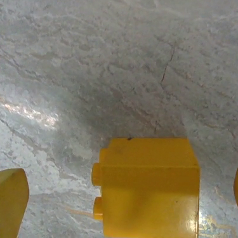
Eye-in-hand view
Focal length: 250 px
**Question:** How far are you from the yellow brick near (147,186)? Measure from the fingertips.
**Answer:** It measures 7 millimeters.

